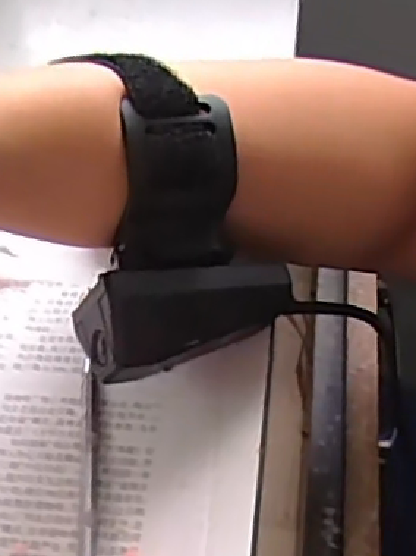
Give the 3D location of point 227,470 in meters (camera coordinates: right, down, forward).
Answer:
(0.007, 0.063, 0.277)

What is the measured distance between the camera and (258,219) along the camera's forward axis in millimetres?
297

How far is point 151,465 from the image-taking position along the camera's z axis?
10.95 inches

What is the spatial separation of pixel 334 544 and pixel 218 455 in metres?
0.119

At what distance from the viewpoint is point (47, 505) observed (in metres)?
0.271

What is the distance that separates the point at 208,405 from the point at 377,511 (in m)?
0.116

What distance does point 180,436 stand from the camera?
0.938 feet

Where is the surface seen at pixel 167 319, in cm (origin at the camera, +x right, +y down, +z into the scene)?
(-1.3, 1.3, 26.1)

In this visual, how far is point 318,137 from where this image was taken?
0.962 feet

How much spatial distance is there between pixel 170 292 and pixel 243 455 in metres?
0.062

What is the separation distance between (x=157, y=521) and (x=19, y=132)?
127mm

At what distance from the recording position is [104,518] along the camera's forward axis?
26.6cm

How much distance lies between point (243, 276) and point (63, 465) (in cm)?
8.6

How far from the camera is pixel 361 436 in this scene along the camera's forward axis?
389mm

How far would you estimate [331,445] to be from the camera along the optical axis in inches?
15.96

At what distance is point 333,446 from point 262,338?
0.125m

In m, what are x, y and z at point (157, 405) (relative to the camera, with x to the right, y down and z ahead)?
(-0.017, 0.044, 0.292)

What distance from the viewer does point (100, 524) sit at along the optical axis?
26.5 cm
